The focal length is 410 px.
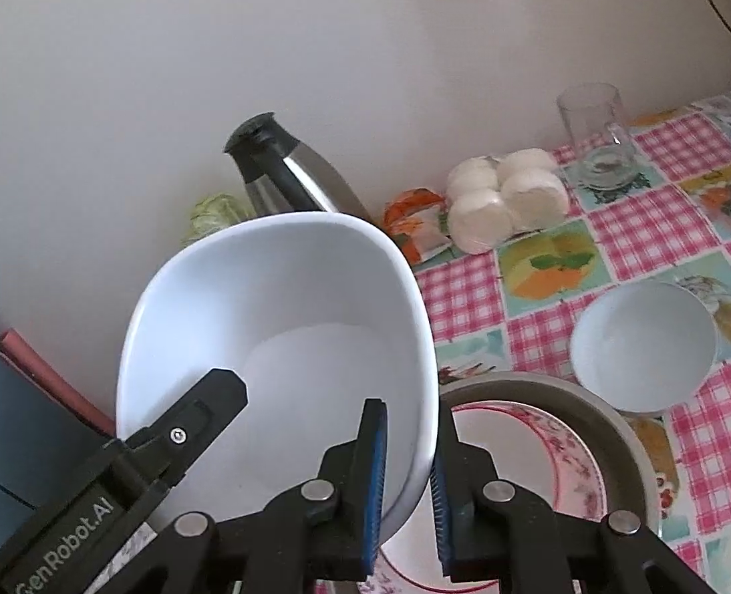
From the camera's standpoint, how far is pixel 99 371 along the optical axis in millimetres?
1220

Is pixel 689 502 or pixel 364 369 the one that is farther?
pixel 689 502

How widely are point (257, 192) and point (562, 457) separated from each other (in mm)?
457

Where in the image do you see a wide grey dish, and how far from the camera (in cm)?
(627, 434), 20.0 cm

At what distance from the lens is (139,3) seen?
47.1cm

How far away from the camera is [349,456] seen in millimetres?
95

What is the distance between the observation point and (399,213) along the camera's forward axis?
0.587 metres

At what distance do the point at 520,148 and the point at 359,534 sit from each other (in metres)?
0.643

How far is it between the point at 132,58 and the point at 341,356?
0.705 meters

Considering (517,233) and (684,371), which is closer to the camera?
(684,371)

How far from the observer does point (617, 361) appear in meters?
0.268

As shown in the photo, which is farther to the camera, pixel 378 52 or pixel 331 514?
pixel 378 52

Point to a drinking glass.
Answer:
(593,120)

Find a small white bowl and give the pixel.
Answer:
(643, 354)

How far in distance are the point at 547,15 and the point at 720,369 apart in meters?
0.510

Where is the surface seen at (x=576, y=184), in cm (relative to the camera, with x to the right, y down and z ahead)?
(27.5, -15.1, 47.4)

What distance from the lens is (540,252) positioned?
0.425 metres

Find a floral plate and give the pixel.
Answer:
[560,474]

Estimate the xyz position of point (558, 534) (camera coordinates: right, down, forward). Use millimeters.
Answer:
(34, 42, 58)

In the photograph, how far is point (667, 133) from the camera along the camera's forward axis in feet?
1.378

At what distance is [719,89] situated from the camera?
42.2cm
